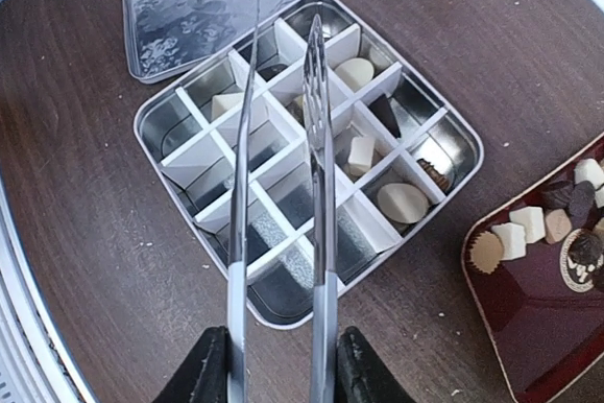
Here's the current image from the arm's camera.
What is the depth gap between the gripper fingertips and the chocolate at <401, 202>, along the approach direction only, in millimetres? 138 millimetres ahead.
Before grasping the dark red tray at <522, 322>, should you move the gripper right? Yes.
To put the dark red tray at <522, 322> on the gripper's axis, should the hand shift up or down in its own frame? For pointing at the dark red tray at <522, 322>, the required vertical shift in the gripper's frame is down.
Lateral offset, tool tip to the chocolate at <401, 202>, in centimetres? Roughly 8.4 centimetres to the right for the chocolate at <401, 202>.
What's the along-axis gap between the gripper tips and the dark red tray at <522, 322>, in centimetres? Looks like 7.8 centimetres.
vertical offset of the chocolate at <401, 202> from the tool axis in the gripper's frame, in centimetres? For the arm to point straight at the chocolate at <401, 202>, its up/down shift in the tool frame is 3.8 centimetres down.
